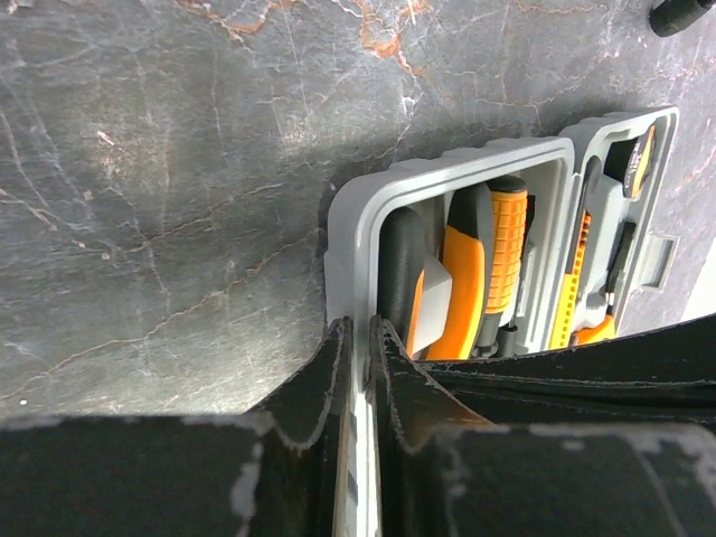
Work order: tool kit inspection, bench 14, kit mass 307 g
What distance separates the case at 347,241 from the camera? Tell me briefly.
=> 5.4 inches.
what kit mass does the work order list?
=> The work order lists a kit mass of 307 g.
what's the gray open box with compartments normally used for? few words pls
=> Storing and carrying hand tools
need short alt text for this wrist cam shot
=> Gripper at an open gray tool case
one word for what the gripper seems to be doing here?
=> Grasping
